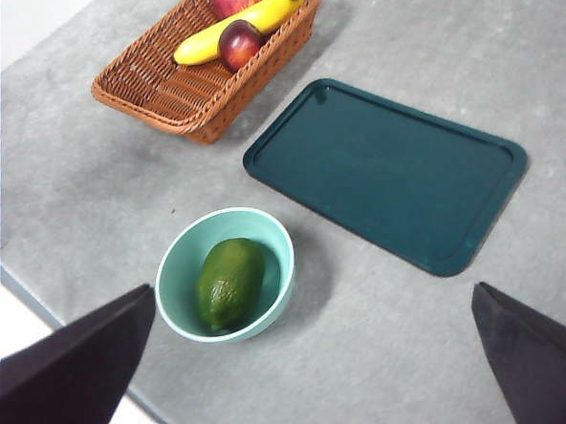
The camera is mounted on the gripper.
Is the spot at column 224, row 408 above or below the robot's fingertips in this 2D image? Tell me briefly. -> The spot at column 224, row 408 appears below the robot's fingertips in the 2D image.
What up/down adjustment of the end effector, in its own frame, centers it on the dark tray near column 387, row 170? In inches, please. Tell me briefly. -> You'd move 2.6 inches down.
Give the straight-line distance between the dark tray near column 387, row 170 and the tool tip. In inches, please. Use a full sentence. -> The gap between the jaw tips and the dark tray is about 13.1 inches.
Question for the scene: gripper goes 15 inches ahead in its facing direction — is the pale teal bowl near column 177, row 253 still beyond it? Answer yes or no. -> no
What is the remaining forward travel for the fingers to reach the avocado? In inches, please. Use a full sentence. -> Looking down the gripper's axis, the fingertips are behind the avocado by 8.1 inches.
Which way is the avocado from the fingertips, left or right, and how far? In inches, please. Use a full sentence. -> With respect to the gripper tips, the lateral displacement of the avocado is 2.7 inches left.
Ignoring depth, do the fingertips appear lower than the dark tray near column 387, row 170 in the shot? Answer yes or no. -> Yes.
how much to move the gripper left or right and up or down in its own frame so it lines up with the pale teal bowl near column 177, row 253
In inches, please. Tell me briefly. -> It's 4.8 inches left and 4.6 inches down.
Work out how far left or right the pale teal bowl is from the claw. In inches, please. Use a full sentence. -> Centering the tool tip on the pale teal bowl calls for a sideways translation of 4.8 inches left.
